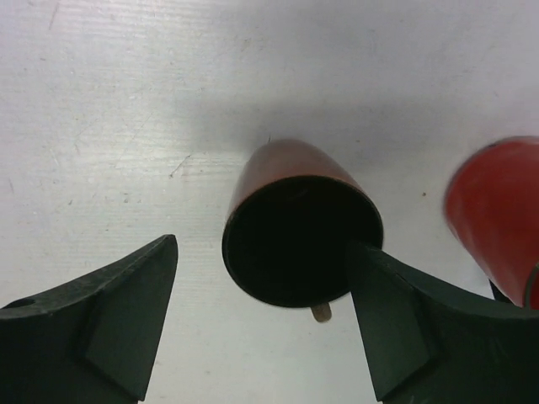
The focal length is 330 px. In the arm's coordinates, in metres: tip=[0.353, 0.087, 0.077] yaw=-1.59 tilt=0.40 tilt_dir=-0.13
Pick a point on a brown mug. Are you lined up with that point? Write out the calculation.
Brown mug: at (299, 227)
Where the gripper would land: (260, 181)
Error right in the picture ≈ 0.022 m
Error up in the picture ≈ -0.017 m
Picture right, in the arm's axes = (cos(yaw), sin(yaw)) = (cos(-1.59), sin(-1.59)) = (-0.019, -1.000)
Picture up, in the arm's axes = (-sin(yaw), cos(yaw)) = (1.000, -0.019)
Move = error right * picture right + error up * picture up = 0.022 * (-0.019, -1.000) + (-0.017) * (1.000, -0.019) = (-0.017, -0.022) m
Goal = tip + move = (0.353, 0.087) + (-0.017, -0.022) = (0.336, 0.065) m
Length of the move = sqrt((-0.017)^2 + (-0.022)^2) = 0.028 m
Lined up (within 0.02 m)? 0.028 >= 0.02, so no
